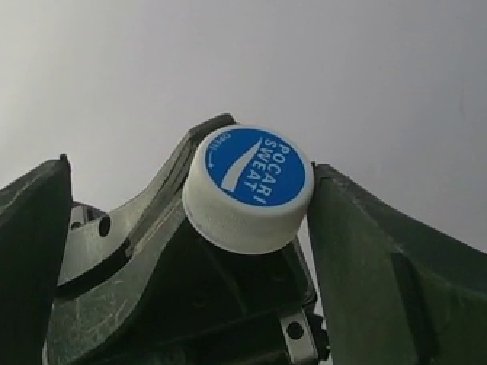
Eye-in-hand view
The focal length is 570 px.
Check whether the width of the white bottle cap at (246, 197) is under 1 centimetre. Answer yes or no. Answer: No
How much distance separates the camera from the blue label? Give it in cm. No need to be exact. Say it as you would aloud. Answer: Fourteen centimetres
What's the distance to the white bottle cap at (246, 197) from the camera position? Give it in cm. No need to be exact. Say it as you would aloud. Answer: Thirteen centimetres
